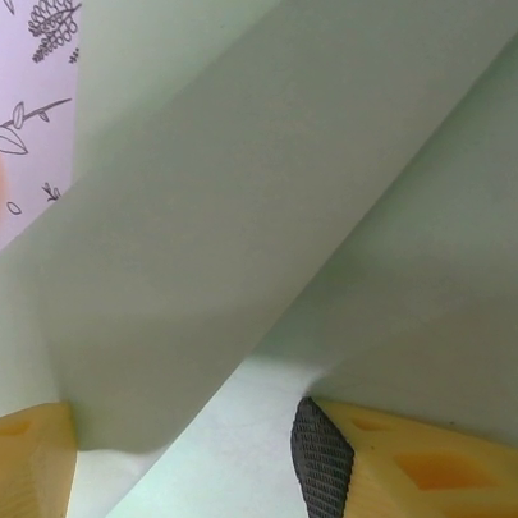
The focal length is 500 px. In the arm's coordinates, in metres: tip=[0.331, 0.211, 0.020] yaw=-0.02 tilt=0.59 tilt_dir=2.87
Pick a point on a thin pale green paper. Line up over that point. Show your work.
Thin pale green paper: at (136, 293)
Going straight down, the gripper lands at: (218, 395)
Error right in the picture: about -0.020 m
Error up in the picture: about 0.019 m
Picture right, in the arm's axes = (cos(yaw), sin(yaw)) = (cos(-0.02), sin(-0.02)) = (1.000, -0.020)
Picture up, in the arm's axes = (-sin(yaw), cos(yaw)) = (0.020, 1.000)
Move = error right * picture right + error up * picture up = -0.020 * (1.000, -0.020) + 0.019 * (0.020, 1.000) = (-0.020, 0.019) m
Goal = tip + move = (0.331, 0.211) + (-0.020, 0.019) = (0.311, 0.230) m
Distance to move = sqrt((-0.020)^2 + 0.019^2) = 0.028 m
Lined up before moving (within 0.02 m)? 0.028 >= 0.02, so no
